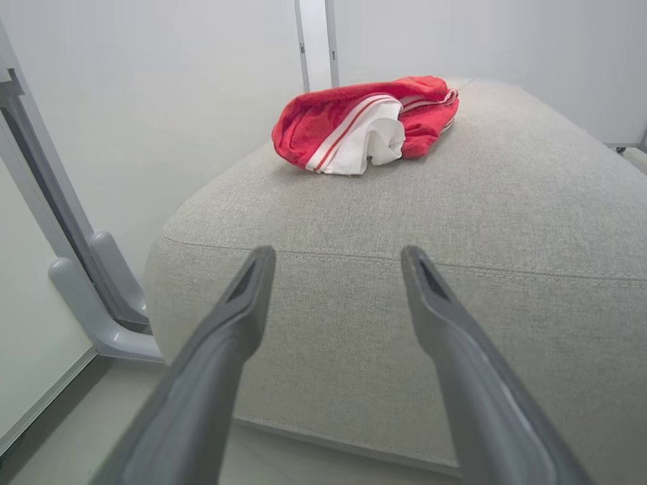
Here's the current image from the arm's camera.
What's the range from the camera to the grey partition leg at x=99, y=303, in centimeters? 59.1 cm
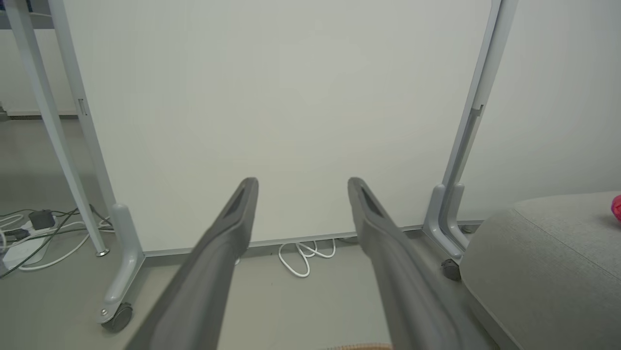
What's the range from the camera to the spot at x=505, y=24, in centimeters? 60.3 cm
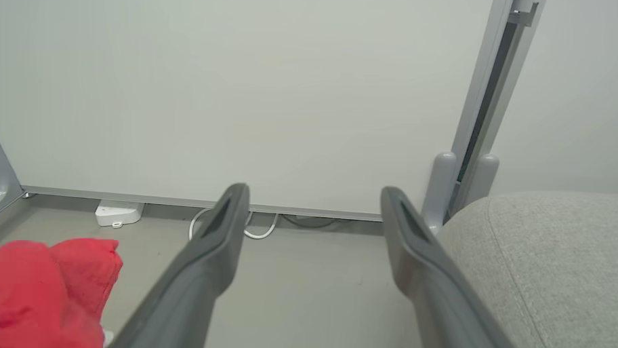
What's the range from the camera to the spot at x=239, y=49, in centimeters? 55.9 cm
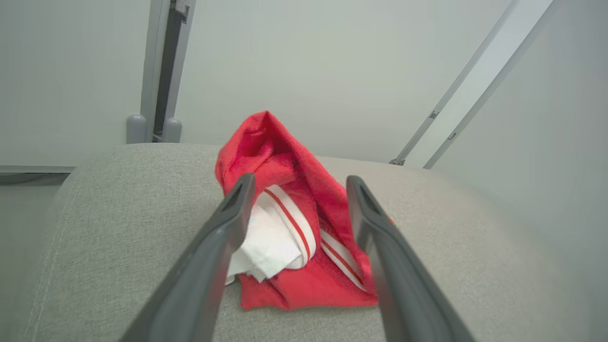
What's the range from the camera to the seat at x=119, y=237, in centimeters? 19.9 cm
